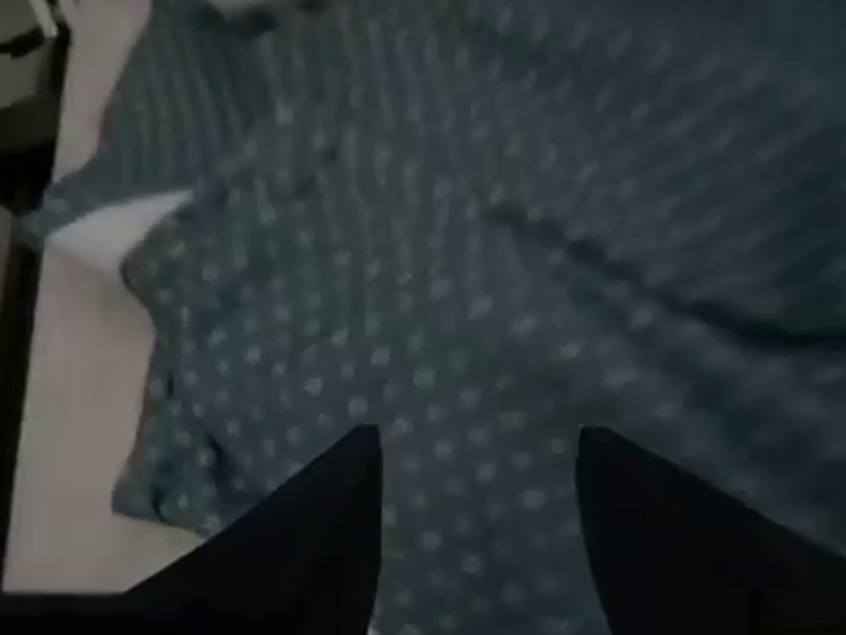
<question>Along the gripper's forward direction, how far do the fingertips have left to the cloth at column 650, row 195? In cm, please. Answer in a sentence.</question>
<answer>Counting only the direction the gripper points, the cloth at column 650, row 195 is ahead of the jaw tips by 7.5 cm.</answer>
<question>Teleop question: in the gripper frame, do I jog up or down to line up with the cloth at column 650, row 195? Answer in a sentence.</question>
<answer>For pointing at the cloth at column 650, row 195, the required vertical shift in the gripper's frame is up.</answer>
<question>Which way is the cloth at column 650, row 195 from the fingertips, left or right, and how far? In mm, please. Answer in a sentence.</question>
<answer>Centering the tool tip on the cloth at column 650, row 195 calls for a sideways translation of 48 mm to the right.</answer>
